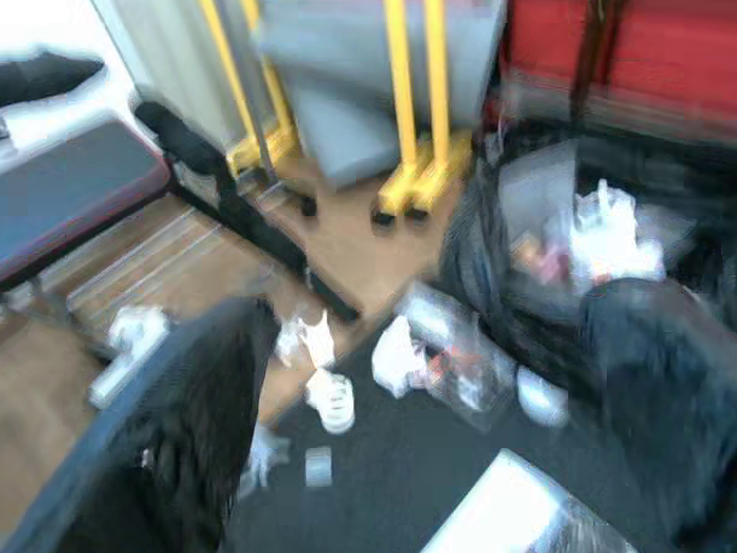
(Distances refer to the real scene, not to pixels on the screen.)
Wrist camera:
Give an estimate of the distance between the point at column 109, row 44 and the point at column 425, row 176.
Taking depth into account, the point at column 109, row 44 and the point at column 425, row 176 are 0.770 meters apart.
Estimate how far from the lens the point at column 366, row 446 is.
The camera is separated from the point at column 366, row 446 by 0.838 meters.
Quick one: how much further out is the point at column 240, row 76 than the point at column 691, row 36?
Relative to the point at column 691, row 36, the point at column 240, row 76 is further back by 0.336 meters.
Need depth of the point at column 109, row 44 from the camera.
The camera depth at the point at column 109, row 44 is 1.058 meters.
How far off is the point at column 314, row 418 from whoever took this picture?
The camera is separated from the point at column 314, row 418 by 0.891 meters.
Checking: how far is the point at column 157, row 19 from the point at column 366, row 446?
The vector from the point at column 157, row 19 to the point at column 366, row 446 has a length of 1.078 meters.
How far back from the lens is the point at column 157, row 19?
The camera is separated from the point at column 157, row 19 by 1.160 meters.
